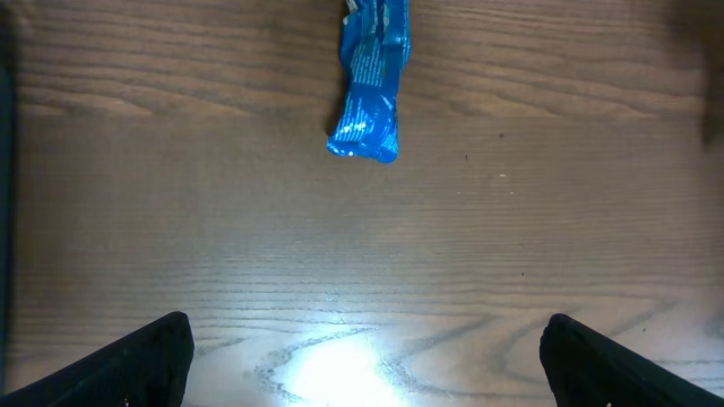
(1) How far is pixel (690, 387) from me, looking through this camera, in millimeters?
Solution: 60
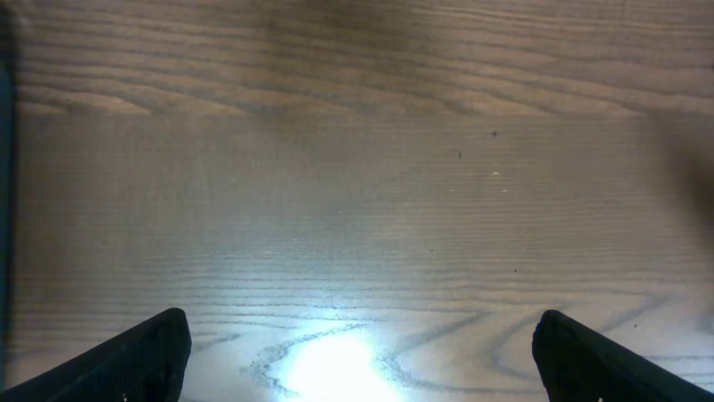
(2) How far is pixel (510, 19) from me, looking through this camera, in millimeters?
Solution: 324
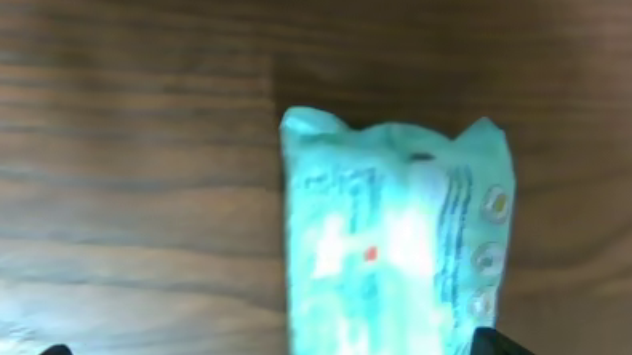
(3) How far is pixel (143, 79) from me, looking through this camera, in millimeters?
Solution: 164
